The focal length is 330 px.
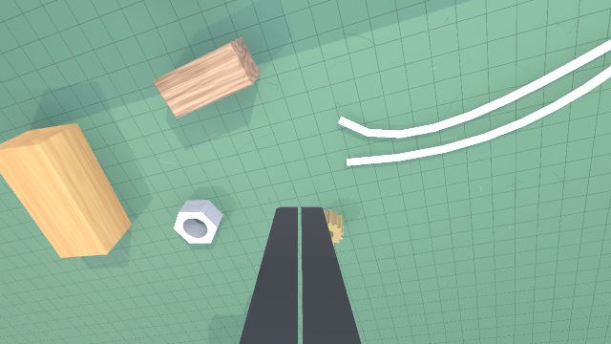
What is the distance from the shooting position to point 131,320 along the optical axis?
0.44m

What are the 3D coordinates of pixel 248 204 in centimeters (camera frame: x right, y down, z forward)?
(-5.6, 3.2, 32.7)

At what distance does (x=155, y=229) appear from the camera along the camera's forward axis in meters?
0.35

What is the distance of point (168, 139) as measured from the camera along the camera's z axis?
29.8 cm

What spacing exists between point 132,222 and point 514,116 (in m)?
0.37

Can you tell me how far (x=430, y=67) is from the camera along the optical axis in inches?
9.78

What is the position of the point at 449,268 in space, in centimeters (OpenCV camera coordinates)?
(15.1, 10.1, 34.8)

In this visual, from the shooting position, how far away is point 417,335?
0.41 meters

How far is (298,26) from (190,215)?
0.635 feet

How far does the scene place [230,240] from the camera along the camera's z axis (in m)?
0.35

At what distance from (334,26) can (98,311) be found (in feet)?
1.49

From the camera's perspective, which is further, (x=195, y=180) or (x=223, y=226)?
(x=223, y=226)

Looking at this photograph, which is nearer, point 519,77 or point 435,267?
point 519,77

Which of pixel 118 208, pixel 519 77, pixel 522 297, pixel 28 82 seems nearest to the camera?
pixel 519 77

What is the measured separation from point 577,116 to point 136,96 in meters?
0.35

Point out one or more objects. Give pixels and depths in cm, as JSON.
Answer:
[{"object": "nut", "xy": [195, 227], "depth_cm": 33.7}, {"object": "block", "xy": [208, 78], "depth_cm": 23.2}, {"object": "gear", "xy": [334, 225], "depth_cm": 30.6}]

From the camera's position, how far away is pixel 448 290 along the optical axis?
14.32 inches

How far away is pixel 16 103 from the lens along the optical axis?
0.957 feet
